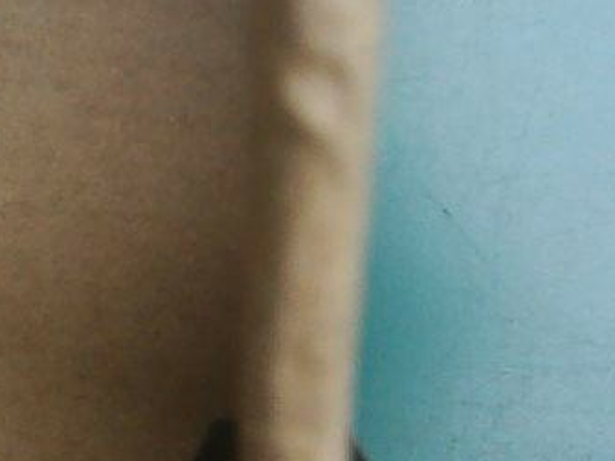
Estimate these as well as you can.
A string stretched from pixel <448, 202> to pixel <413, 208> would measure 0.9 cm.
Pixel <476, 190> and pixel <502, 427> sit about 6.1 cm from each other.
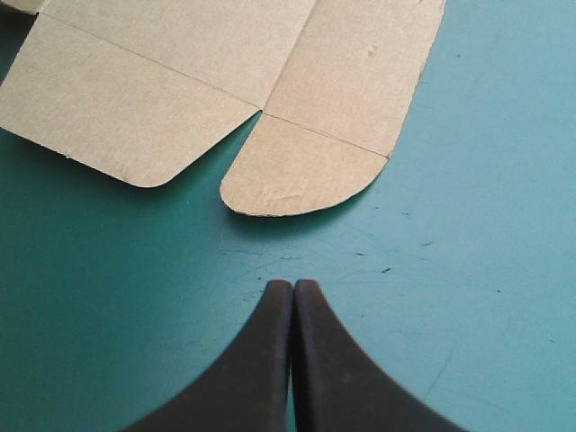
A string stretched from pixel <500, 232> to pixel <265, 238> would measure 13.6 cm.
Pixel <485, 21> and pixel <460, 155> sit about 12.0 cm from each other.
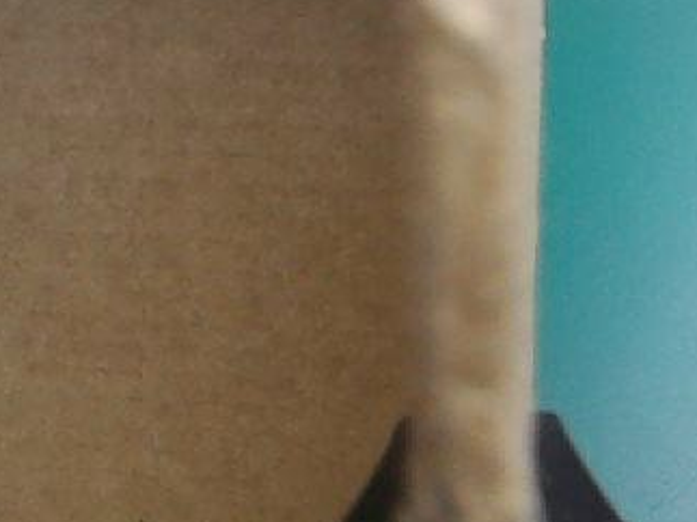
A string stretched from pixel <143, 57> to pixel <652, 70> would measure 43.6 cm.
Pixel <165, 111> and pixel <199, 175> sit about 1.2 cm from each other.
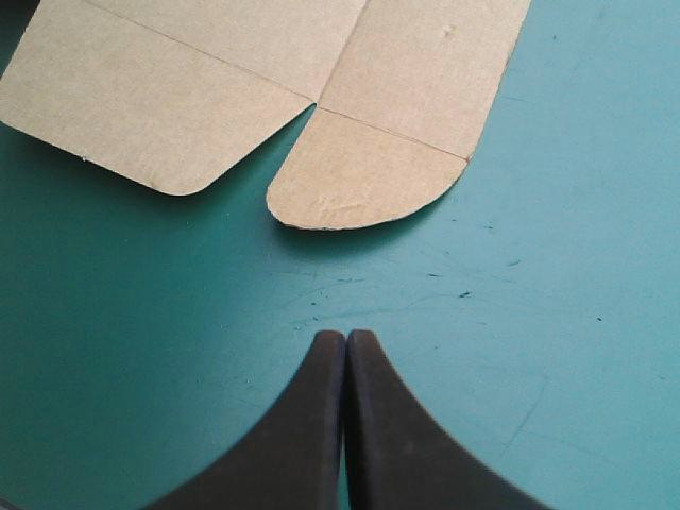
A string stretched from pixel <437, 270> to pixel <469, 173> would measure 5.7 cm.
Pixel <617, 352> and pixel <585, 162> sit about 9.9 cm from each other.
